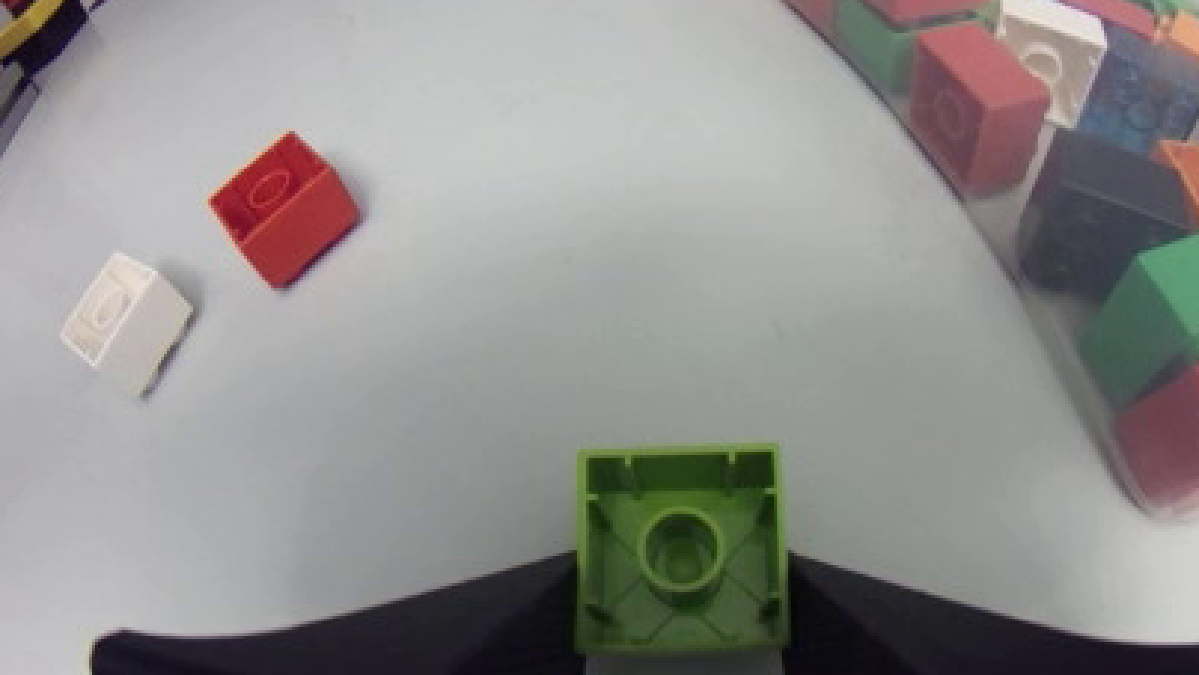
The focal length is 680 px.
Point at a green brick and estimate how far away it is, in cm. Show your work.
Pixel: (676, 486)
Edge pixels: (682, 450), (682, 652)
Apparent span = 652 - 450 = 202 px
Real span ≈ 3.3 cm
Distance from the camera = focal length * real span / apparent span = 680 * 3.3 / 202 = 11.1 cm
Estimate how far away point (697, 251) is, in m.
0.153
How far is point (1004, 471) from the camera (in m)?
0.124
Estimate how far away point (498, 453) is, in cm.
13.2
